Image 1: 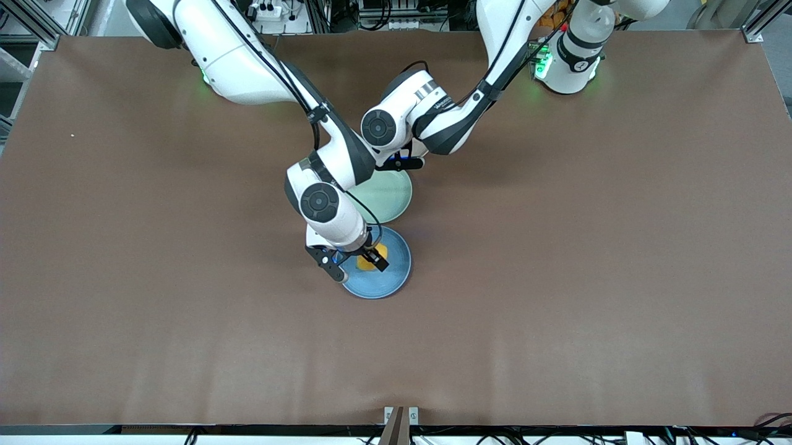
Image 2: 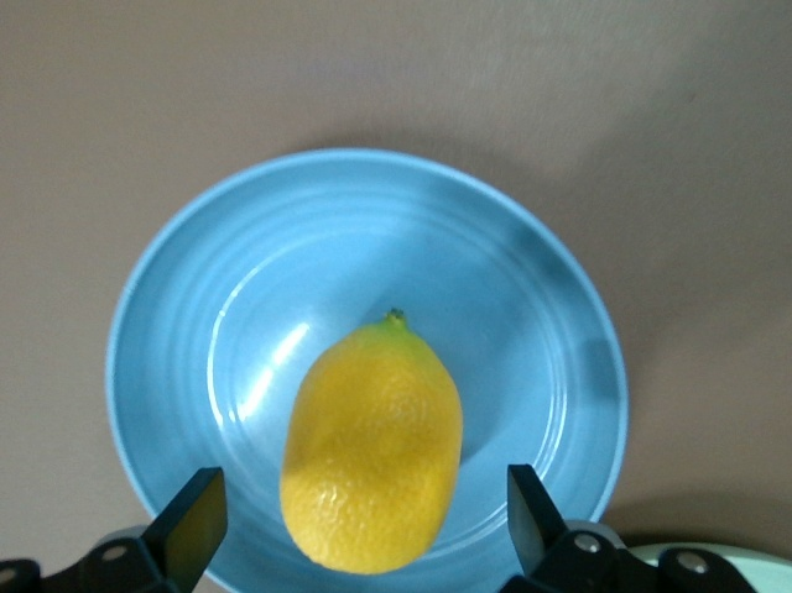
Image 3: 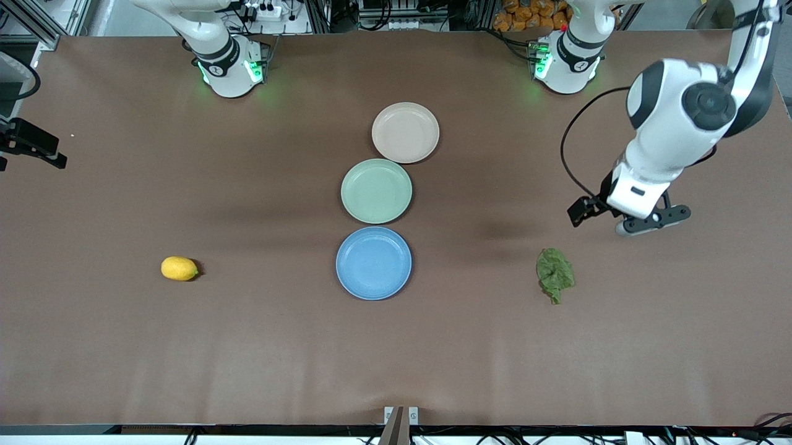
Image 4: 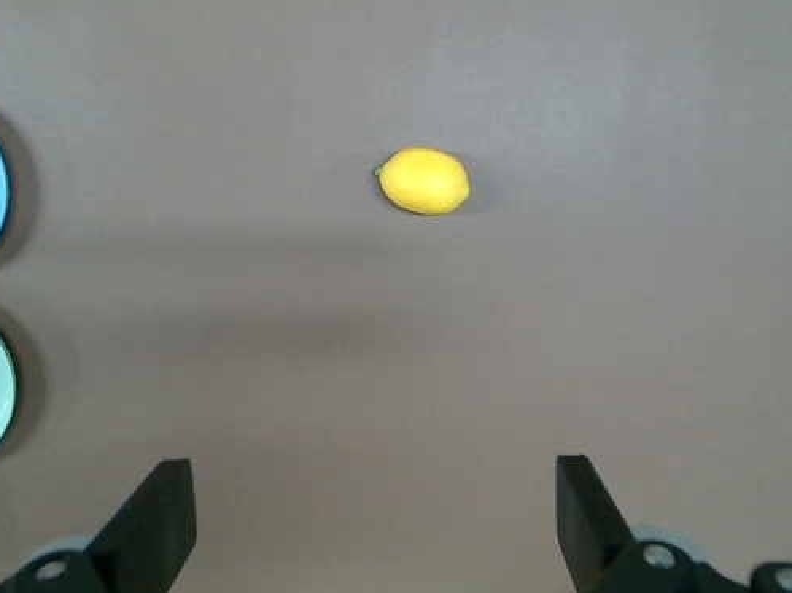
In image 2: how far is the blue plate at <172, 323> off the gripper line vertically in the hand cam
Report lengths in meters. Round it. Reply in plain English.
Approximately 0.05 meters up.

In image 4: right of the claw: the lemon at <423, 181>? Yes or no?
Yes.

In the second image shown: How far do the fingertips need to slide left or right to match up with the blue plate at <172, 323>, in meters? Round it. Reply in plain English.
Roughly 0.08 meters to the left.

